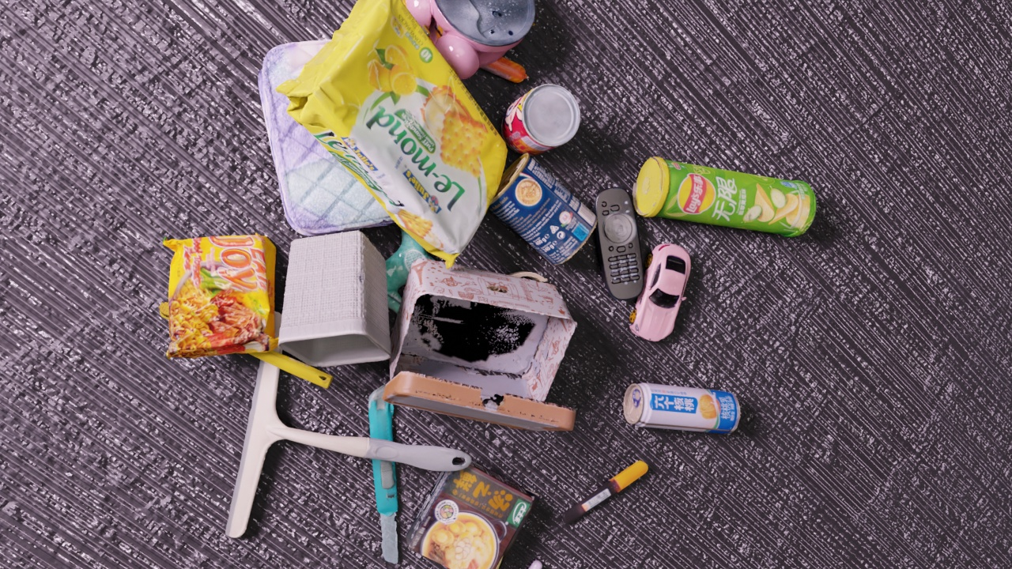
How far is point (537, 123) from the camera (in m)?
0.768
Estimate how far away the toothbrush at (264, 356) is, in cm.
74.9
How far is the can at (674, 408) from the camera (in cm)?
89.2
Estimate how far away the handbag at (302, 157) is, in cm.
75.5
